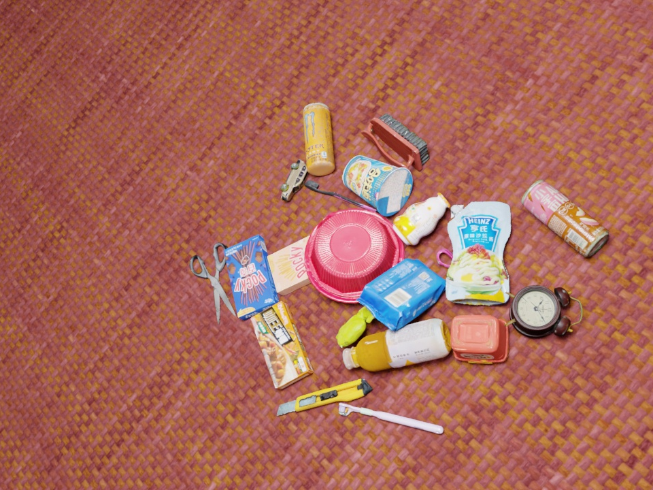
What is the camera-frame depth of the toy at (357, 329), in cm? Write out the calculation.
Edges: (337, 344), (371, 312)
True span across the view ≈ 8.3 cm
Span in the image = √((371 - 337)² + (344 - 312)²) = 47 px
Focal length ≈ 620 px
Depth = focal length · true span / span in the image = 620 · 8.3 / 47 = 109.5 cm
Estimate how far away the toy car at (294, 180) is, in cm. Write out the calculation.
Edges: (303, 160), (284, 201)
True span across the view ≈ 9.3 cm
Span in the image = √((303 - 284)² + (201 - 160)²) = 45 px
Depth = focal length · true span / span in the image = 620 · 9.3 / 45 = 128.1 cm
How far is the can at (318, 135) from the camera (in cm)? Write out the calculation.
Edges: (316, 102), (321, 176)
True span across the view ≈ 15.3 cm
Span in the image = √((321 - 316)² + (176 - 102)²) = 74 px
Depth = focal length · true span / span in the image = 620 · 15.3 / 74 = 128.2 cm
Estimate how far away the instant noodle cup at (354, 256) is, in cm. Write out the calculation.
Edges: (314, 286), (387, 218)
True span across the view ≈ 18.4 cm
Span in the image = √((387 - 314)² + (286 - 218)²) = 100 px
Depth = focal length · true span / span in the image = 620 · 18.4 / 100 = 114.1 cm
